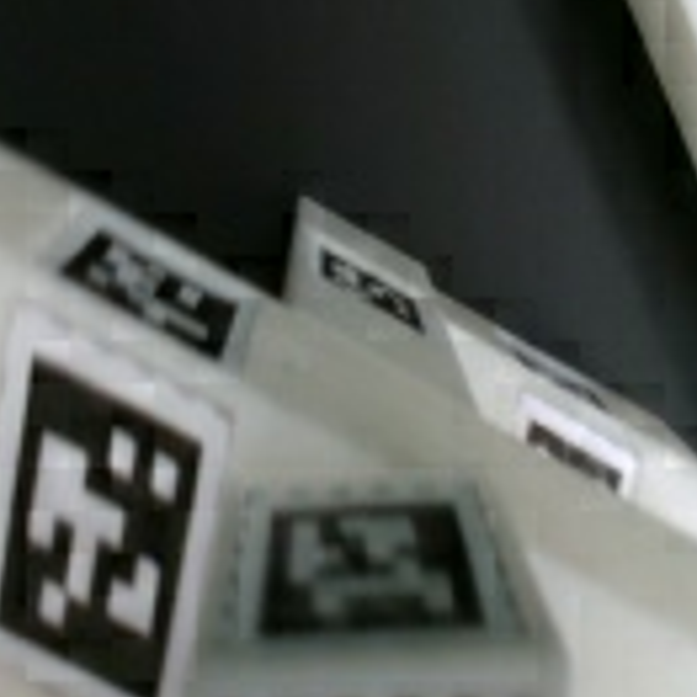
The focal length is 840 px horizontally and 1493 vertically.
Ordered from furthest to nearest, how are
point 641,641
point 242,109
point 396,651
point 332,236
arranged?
point 242,109 > point 332,236 > point 641,641 > point 396,651

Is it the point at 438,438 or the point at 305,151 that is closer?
the point at 438,438

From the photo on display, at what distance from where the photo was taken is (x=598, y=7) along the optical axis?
7.44 inches

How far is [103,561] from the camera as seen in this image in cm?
9.5

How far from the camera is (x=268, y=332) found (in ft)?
0.340

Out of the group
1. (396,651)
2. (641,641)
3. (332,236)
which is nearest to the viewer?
(396,651)

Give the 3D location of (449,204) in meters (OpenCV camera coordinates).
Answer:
(0.023, -0.019, 0.193)

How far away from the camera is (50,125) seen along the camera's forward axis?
7.43 inches

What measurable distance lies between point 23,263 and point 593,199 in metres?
0.138

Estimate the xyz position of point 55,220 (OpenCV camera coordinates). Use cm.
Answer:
(-3.5, -0.9, 9.9)

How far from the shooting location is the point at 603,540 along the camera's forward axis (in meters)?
0.106

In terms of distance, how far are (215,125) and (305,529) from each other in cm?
11.8

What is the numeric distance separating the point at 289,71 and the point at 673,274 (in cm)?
9.2

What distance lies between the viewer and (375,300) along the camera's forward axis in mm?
144

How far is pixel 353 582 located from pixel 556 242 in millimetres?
134

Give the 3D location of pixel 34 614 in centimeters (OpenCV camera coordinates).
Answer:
(-3.6, 1.7, 9.6)

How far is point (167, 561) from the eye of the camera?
95 millimetres

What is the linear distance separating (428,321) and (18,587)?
0.076 metres

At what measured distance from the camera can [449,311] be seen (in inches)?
7.13

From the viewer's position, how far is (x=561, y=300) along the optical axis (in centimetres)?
19.7

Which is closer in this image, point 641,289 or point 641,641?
point 641,641

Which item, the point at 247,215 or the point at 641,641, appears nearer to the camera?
the point at 641,641
